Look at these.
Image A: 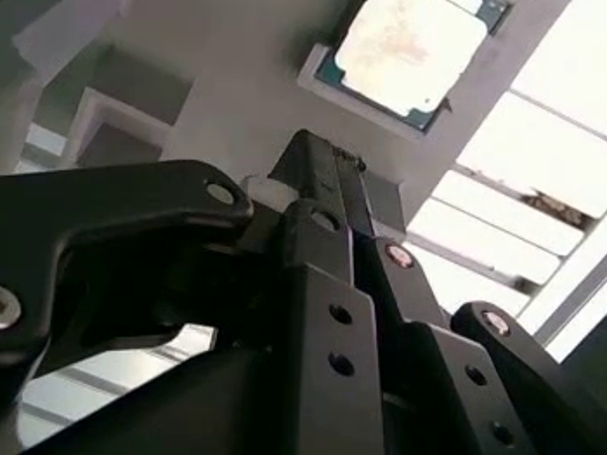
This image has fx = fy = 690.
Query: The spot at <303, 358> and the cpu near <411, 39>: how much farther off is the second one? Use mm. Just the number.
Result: 156
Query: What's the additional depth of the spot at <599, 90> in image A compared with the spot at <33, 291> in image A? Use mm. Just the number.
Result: 195
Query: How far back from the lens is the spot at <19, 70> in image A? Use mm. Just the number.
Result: 130
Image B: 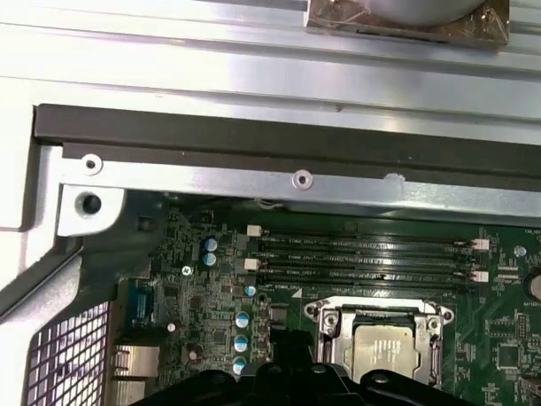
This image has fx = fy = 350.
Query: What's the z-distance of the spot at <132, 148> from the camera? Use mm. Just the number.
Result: 84
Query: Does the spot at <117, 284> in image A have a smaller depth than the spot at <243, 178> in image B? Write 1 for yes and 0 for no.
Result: 0
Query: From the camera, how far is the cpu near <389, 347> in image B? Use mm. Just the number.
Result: 226
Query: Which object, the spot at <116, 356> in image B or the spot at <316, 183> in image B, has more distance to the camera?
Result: spot at <116, 356> in image B
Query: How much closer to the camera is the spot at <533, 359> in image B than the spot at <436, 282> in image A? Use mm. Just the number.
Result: 83
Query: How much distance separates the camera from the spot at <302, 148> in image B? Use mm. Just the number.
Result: 86
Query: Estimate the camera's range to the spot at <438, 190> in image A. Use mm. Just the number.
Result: 295
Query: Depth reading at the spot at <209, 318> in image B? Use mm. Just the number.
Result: 228
